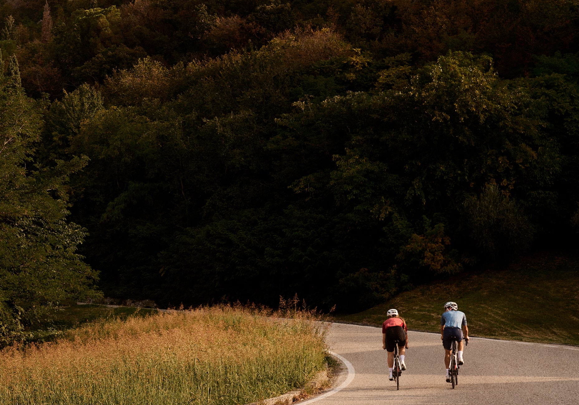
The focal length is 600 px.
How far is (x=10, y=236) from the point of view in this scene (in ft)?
73.5

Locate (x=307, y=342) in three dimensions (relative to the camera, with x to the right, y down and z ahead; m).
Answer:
(0.41, 3.19, 13.64)

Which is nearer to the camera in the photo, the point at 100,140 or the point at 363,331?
the point at 363,331

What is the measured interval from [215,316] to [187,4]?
6652 centimetres

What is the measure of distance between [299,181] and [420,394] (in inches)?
1098

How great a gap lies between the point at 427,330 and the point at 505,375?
11998mm

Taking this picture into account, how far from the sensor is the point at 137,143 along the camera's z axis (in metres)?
50.7

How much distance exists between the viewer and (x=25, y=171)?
80.1ft

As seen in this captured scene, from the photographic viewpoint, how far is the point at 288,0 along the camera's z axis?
6800 centimetres

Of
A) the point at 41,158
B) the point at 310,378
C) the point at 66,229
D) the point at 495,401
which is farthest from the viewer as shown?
the point at 41,158

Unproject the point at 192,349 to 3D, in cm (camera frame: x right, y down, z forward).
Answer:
(-194, 295, 1202)

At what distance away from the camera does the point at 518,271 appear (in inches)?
1201

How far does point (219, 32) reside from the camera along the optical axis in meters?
65.2

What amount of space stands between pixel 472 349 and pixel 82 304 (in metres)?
29.3

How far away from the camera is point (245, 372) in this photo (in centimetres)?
1104

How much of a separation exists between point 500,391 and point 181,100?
152 feet

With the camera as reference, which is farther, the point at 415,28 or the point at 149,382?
the point at 415,28

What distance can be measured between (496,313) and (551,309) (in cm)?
247

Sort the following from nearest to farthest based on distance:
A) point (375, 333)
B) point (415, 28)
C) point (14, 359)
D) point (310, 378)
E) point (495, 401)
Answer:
point (495, 401) < point (310, 378) < point (14, 359) < point (375, 333) < point (415, 28)

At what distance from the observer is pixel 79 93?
60.4 metres

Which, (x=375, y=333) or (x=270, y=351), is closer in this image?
(x=270, y=351)

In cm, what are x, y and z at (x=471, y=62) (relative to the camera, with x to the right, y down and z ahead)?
(1014, -784, 3321)

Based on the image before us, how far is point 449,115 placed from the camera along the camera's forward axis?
3067cm
